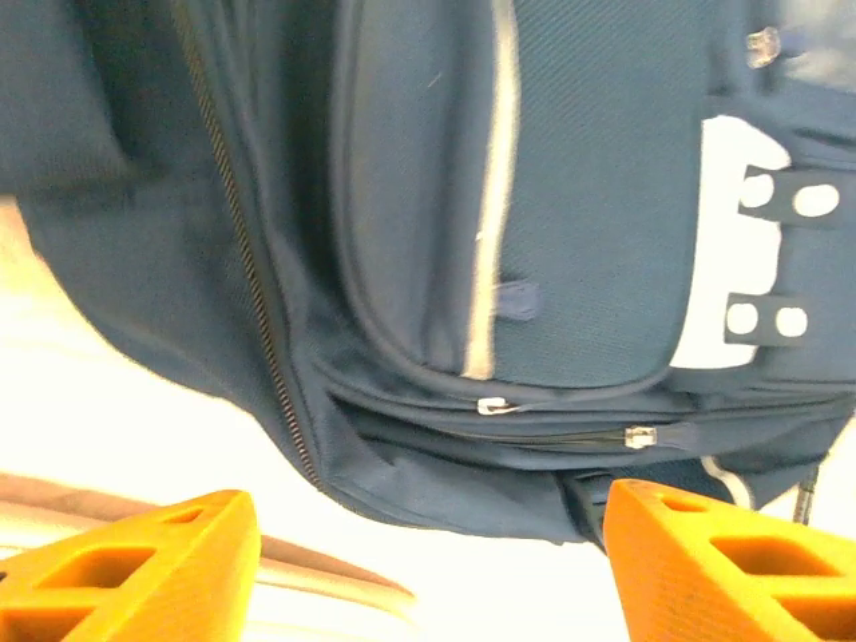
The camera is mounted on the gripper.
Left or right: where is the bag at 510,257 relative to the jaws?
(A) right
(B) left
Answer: A
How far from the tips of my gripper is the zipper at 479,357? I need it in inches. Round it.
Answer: 3 inches
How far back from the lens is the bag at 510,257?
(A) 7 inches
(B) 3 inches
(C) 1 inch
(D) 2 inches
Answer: A
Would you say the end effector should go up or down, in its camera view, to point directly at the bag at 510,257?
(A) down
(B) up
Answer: B
